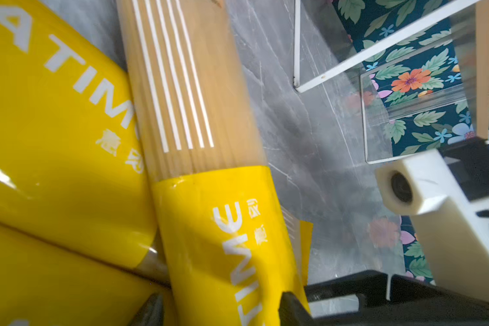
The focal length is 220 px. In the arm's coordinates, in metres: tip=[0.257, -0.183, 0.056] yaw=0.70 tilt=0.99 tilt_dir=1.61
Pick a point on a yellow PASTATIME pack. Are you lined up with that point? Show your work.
Yellow PASTATIME pack: pixel (231, 260)
Where the gripper would land, going straight down: (222, 306)
Offset right in the image ≈ -0.003 m
Offset up in the image ≈ 0.018 m
Image right, in the arm's axes = (cos(yaw), sin(yaw)) = (cos(0.70), sin(0.70)) = (0.765, 0.644)
Image up, in the arm's axes = (-sin(yaw), cos(yaw)) = (-0.644, 0.765)
Move = offset right · image right + offset up · image up = -0.003 · (0.765, 0.644) + 0.018 · (-0.644, 0.765) = (-0.014, 0.012) m
Goal = tip + move = (0.257, -0.183) + (-0.014, 0.012) = (0.243, -0.171) m
Length of the move = √((-0.014)² + 0.012²) = 0.018 m
Lined up (within 0.02 m)? 0.018 < 0.02, so yes
